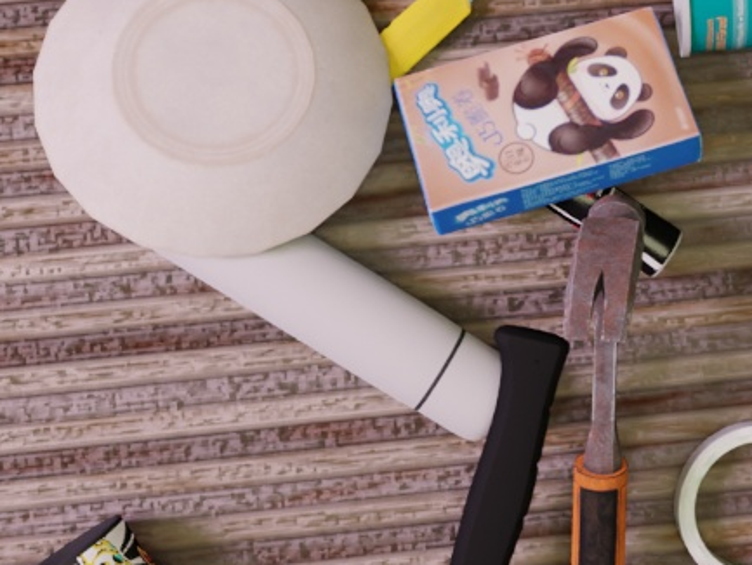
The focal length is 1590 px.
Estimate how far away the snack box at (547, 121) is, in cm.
87.1
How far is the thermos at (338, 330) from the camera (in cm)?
87.1
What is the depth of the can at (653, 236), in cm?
89.1
